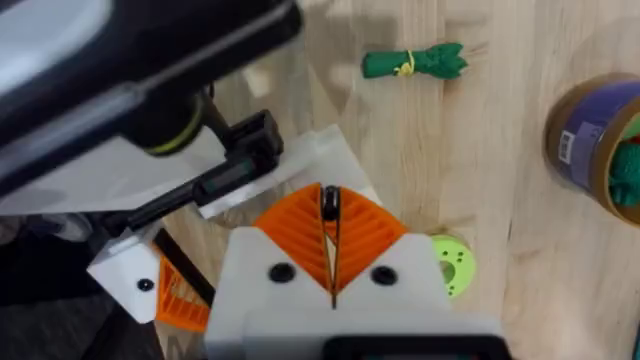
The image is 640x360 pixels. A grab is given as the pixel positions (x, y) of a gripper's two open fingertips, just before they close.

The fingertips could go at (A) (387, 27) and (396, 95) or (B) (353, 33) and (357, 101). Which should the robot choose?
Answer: A

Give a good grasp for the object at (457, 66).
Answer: [[409, 83], [412, 39]]

